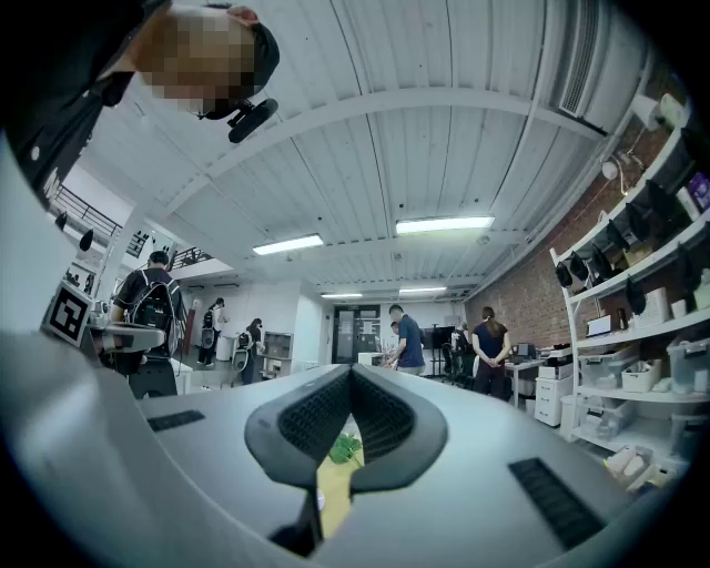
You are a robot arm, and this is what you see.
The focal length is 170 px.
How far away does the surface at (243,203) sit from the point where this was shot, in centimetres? 207.0 centimetres, roughly.
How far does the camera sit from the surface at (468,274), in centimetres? I'd estimate 393.5 centimetres.
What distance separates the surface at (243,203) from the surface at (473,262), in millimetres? I get 4561 millimetres.
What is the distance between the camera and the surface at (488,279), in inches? About 138.5 inches.
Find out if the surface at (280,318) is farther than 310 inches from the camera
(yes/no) no
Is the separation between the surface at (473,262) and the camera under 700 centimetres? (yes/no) yes
